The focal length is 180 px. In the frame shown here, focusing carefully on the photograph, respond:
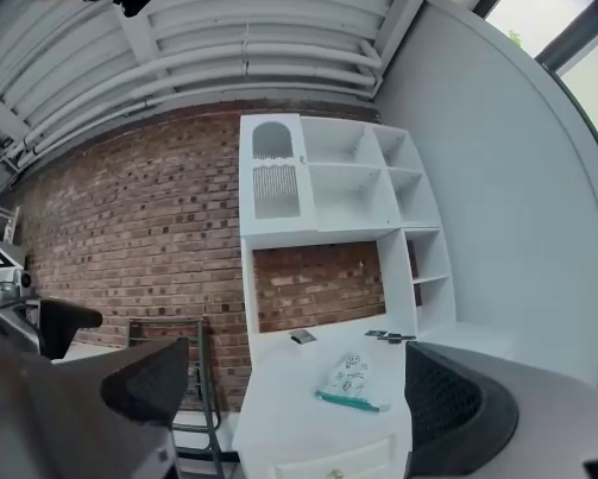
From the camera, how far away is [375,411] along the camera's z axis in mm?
274

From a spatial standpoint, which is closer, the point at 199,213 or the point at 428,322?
the point at 428,322

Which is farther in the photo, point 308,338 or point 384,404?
point 308,338

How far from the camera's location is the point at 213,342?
2.680ft

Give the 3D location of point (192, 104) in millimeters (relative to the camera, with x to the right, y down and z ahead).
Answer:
(-900, -1189, 1226)

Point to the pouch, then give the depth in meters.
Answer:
[350, 380], 0.384 meters

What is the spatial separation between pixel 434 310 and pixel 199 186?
1.602 m

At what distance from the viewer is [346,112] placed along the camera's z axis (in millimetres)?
1440

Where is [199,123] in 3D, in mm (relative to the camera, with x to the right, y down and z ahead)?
(-765, -927, 1181)

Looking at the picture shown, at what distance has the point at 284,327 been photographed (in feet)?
2.943

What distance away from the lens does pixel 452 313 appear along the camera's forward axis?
2.383 feet

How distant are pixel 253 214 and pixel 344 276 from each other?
63.2 centimetres

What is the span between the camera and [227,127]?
1196 millimetres

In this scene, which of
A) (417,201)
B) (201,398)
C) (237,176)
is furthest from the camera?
(237,176)

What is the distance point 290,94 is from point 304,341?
1877 mm

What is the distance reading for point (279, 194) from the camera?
2.433 ft

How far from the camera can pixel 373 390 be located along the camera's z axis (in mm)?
345

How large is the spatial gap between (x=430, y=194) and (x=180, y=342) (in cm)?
118.3
